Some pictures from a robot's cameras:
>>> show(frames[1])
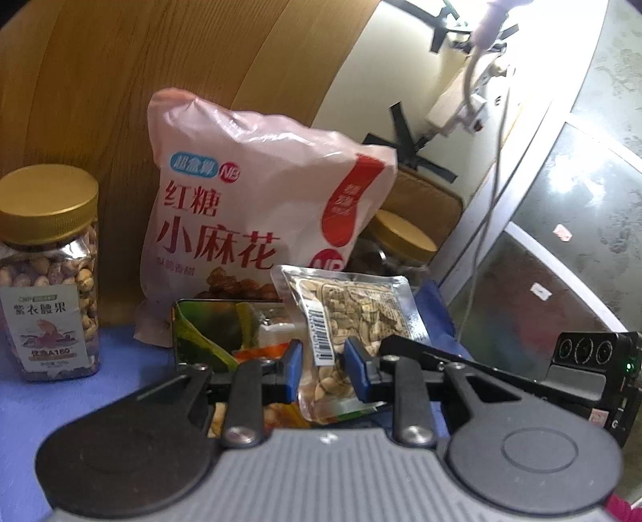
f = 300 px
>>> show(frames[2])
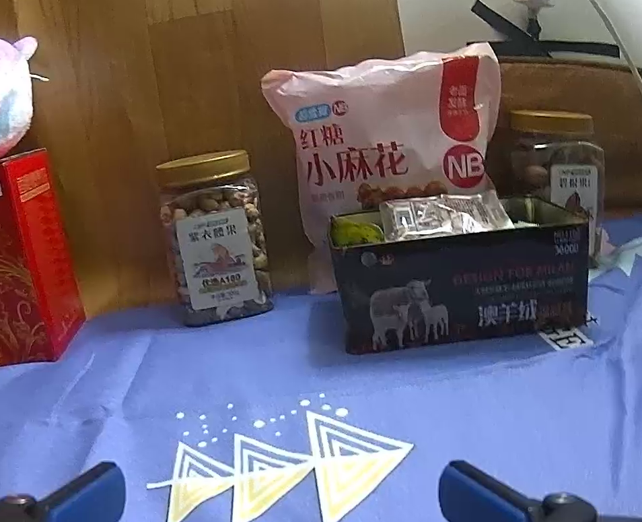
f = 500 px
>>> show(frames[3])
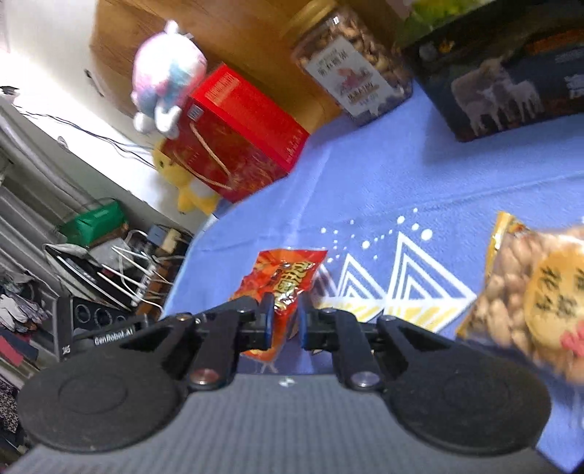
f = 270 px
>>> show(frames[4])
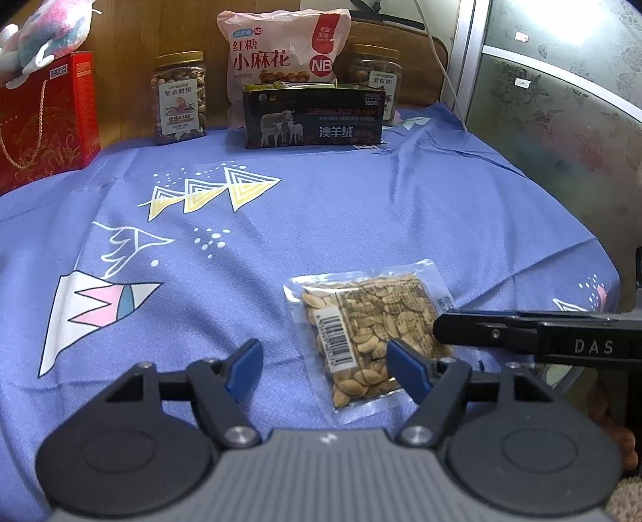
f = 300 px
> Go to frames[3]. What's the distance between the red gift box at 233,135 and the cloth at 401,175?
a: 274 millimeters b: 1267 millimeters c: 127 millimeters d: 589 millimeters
a
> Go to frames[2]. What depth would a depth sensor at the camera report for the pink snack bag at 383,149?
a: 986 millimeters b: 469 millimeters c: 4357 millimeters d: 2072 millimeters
b
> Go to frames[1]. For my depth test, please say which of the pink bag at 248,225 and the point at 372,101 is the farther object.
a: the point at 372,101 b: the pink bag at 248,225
a
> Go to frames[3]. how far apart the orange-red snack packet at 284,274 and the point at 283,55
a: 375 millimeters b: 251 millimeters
a
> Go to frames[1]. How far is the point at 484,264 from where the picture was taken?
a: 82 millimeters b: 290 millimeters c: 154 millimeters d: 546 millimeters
d
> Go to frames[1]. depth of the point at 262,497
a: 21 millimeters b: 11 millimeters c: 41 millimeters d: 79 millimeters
c
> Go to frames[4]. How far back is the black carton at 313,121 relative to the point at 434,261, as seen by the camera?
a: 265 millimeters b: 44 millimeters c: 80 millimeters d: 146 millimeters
d
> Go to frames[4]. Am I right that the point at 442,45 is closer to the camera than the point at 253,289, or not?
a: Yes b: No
b
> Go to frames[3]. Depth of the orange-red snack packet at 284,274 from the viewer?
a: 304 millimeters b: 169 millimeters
b
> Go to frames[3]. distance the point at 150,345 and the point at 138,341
4 millimeters
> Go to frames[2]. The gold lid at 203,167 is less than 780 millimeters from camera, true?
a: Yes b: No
a
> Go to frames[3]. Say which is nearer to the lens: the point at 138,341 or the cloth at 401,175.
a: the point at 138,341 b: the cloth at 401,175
a
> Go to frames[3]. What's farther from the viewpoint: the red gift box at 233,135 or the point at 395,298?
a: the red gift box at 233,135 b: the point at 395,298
a
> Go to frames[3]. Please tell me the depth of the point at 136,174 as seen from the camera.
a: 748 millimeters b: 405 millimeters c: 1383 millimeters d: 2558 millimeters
a
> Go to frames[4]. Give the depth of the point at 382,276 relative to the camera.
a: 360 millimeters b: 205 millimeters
b
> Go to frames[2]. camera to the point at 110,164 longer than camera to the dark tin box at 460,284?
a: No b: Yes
b
